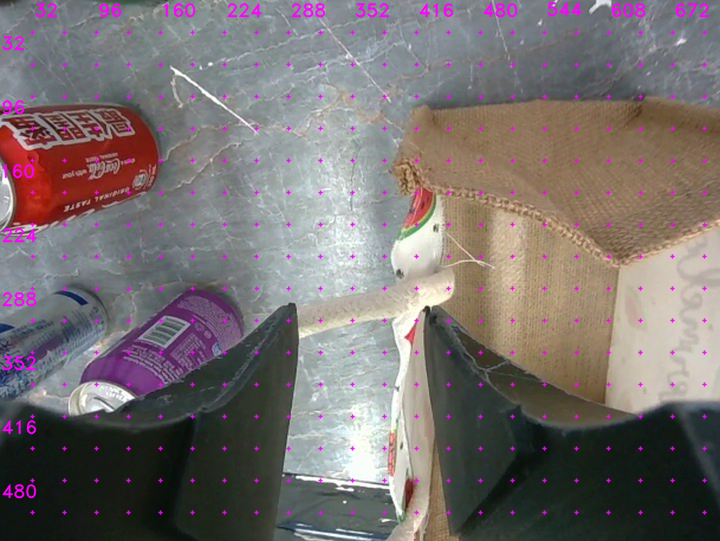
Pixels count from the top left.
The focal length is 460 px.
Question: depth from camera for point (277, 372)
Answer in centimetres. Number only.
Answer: 10.9

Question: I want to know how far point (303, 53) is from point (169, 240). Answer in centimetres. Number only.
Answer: 16.6

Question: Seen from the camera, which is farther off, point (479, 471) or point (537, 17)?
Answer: point (537, 17)

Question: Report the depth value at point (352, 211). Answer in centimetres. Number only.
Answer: 30.6

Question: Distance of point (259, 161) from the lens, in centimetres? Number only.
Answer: 30.7

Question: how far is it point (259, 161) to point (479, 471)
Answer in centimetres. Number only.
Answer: 26.6

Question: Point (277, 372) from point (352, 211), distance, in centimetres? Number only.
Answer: 20.7

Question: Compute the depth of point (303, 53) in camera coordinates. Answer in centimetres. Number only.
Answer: 27.6

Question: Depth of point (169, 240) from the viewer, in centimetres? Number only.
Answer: 34.3

